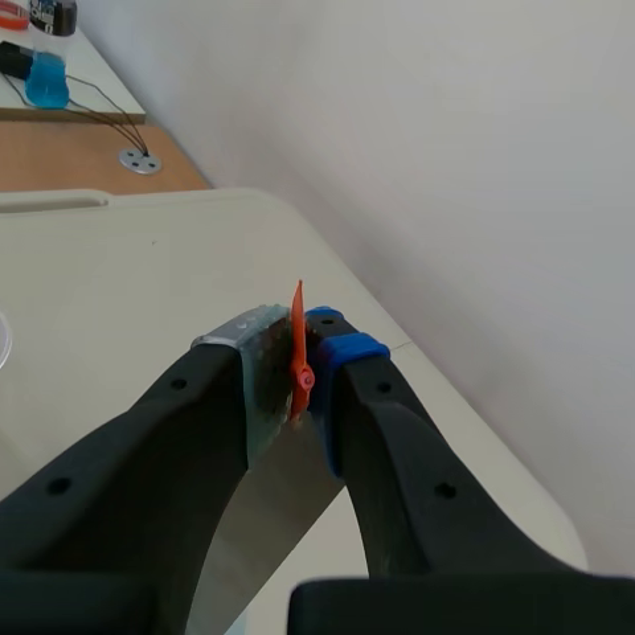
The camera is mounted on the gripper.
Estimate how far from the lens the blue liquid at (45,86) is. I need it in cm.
89.3 cm.
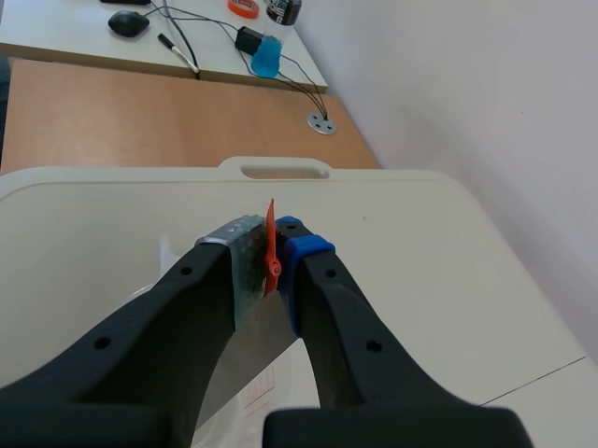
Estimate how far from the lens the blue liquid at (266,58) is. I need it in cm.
85.3 cm.
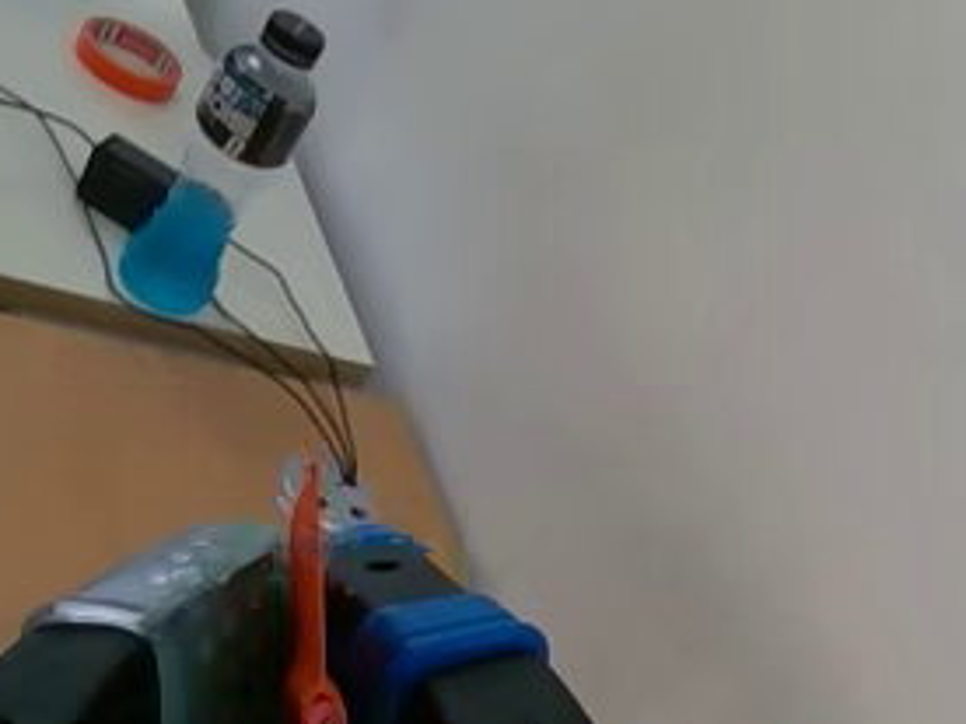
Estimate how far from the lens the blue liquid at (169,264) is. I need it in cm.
95.4 cm.
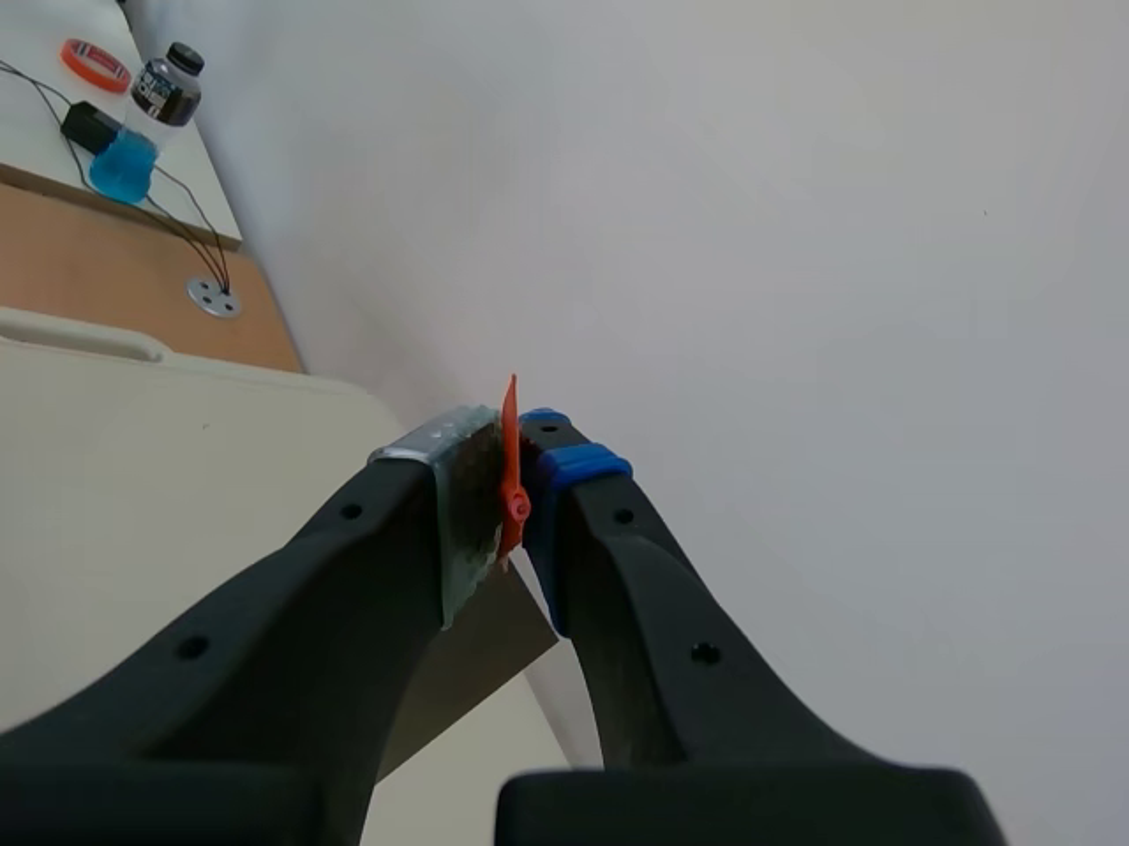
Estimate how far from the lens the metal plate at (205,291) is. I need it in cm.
94.3 cm.
